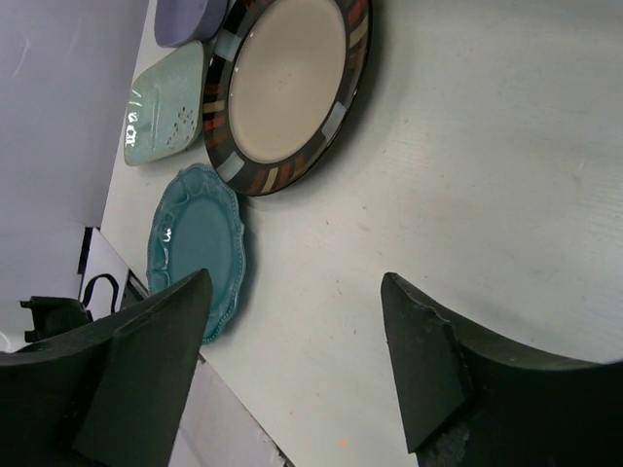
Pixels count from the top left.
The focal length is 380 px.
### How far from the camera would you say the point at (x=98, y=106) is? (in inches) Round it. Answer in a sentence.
In camera coordinates, the point at (x=98, y=106) has a depth of 26 in.

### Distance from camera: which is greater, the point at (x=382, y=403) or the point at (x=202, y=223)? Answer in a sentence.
Between the point at (x=382, y=403) and the point at (x=202, y=223), the greater distance from the camera belongs to the point at (x=202, y=223).

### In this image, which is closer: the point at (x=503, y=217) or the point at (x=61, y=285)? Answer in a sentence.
Between the point at (x=503, y=217) and the point at (x=61, y=285), the one that comes first in depth is the point at (x=503, y=217).

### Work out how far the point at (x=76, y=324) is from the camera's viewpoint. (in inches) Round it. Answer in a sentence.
The camera is separated from the point at (x=76, y=324) by 17 in.

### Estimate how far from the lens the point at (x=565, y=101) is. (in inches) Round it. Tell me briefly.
The depth of the point at (x=565, y=101) is 8 in.

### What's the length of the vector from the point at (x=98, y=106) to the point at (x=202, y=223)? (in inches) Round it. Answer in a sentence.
Taking depth into account, the point at (x=98, y=106) and the point at (x=202, y=223) are 16 in apart.

